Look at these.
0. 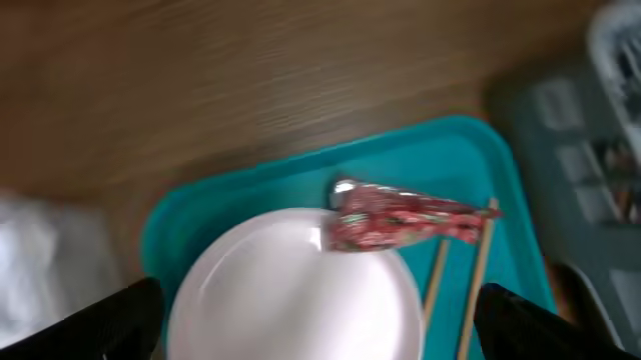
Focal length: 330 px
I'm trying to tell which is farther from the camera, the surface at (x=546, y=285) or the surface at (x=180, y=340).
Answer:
the surface at (x=546, y=285)
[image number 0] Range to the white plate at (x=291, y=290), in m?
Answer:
0.259 m
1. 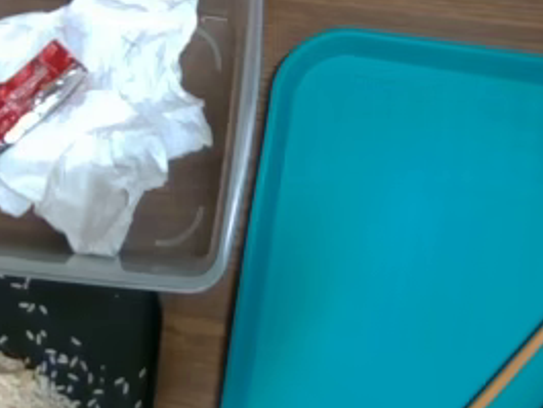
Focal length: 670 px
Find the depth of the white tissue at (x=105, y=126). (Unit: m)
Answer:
0.408 m
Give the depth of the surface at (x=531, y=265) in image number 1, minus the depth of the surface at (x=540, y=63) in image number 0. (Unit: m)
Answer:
0.207 m
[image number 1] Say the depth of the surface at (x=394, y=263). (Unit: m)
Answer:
0.431 m
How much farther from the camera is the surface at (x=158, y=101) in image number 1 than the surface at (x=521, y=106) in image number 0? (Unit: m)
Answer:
0.163 m
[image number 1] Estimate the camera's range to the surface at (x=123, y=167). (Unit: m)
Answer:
0.410 m
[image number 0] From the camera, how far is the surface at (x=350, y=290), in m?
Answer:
0.262 m
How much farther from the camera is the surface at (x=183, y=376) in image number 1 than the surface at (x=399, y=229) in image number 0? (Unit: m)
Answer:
0.192 m
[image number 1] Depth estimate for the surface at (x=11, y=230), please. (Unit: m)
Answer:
0.421 m
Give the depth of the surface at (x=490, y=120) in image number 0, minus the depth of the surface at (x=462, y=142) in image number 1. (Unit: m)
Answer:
-0.148 m
